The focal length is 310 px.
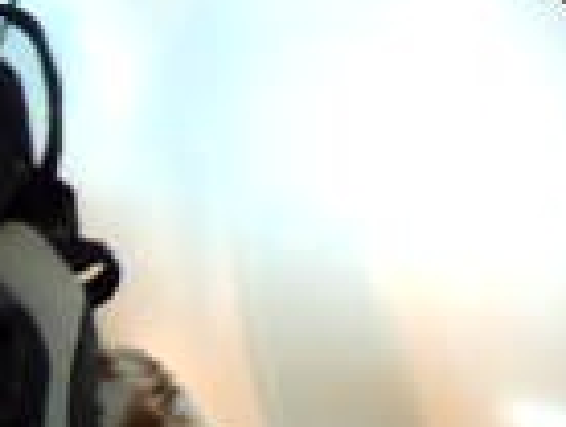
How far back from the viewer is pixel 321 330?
212 millimetres

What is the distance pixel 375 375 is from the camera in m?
0.21

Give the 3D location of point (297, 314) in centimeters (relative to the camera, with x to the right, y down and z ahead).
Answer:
(0.7, 6.8, 21.2)

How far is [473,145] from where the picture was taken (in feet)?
0.74

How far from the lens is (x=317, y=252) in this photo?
0.707 feet

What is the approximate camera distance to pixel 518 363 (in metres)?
0.21

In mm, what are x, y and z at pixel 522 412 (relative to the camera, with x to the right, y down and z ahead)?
(211, 210, 209)

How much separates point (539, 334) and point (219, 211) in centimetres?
30.4

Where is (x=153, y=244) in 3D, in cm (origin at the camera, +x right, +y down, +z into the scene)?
(-8.6, 2.0, 21.1)

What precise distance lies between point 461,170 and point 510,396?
0.22 meters

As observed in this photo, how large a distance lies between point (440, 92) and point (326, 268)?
0.18m

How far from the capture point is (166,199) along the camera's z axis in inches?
8.41

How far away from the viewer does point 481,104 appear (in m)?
0.23

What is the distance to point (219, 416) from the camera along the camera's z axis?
0.675 feet

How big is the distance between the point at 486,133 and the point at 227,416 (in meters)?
0.31

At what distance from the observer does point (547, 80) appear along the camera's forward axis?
0.24m

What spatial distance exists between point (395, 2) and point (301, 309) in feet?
0.89

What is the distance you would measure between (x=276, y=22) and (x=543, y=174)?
28.7 cm
